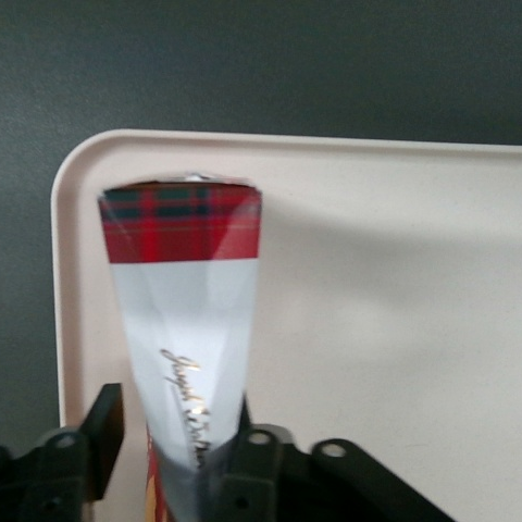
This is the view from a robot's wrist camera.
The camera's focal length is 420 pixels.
In the gripper's camera frame, the direction toward the red cookie box at column 181, row 326 is up.
The left/right gap between the gripper fingers and the red cookie box at column 181, row 326 measures 0.3 inches to the right.
